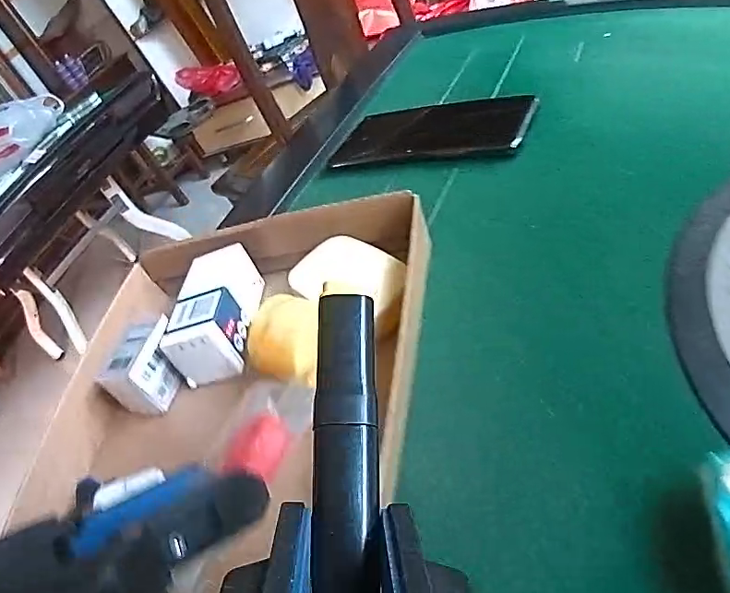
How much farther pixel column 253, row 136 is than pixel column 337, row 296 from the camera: 2.314 meters.
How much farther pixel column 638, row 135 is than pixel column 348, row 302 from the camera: 0.189 meters.
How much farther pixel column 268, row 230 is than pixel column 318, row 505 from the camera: 0.220 meters.
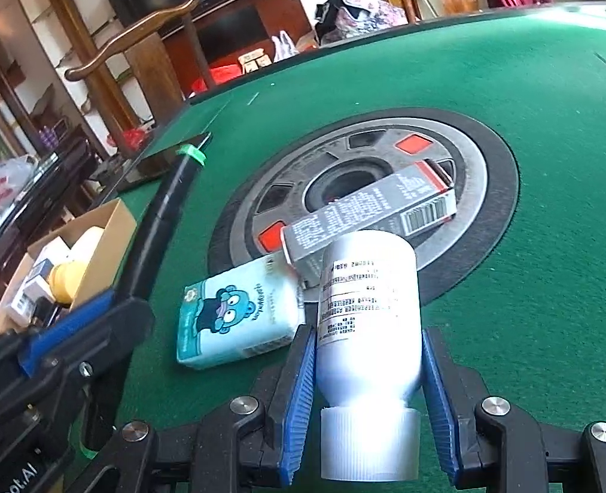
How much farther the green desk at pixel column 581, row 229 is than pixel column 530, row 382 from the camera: 0.032 meters.
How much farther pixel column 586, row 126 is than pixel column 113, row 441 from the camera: 0.130 meters.
